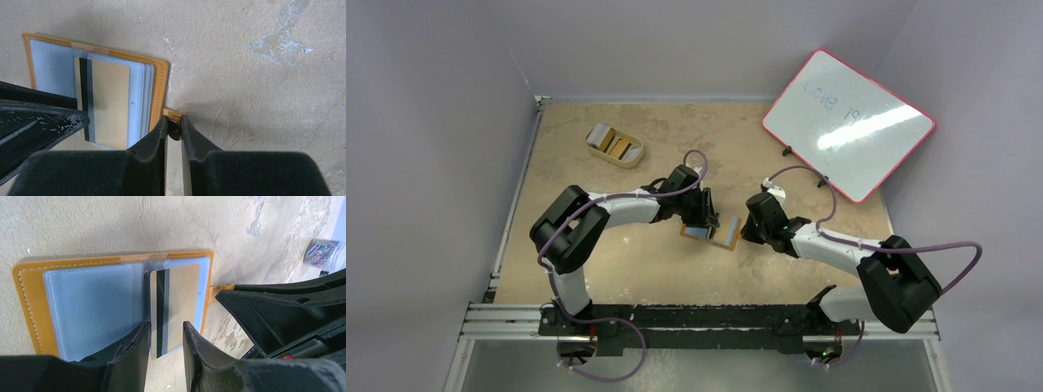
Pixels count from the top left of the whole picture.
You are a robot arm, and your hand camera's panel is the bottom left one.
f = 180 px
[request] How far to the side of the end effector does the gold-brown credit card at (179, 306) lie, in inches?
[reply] Around 0.5 inches to the right.
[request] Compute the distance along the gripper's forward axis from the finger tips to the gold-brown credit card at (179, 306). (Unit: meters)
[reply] About 0.025 meters, forward only.
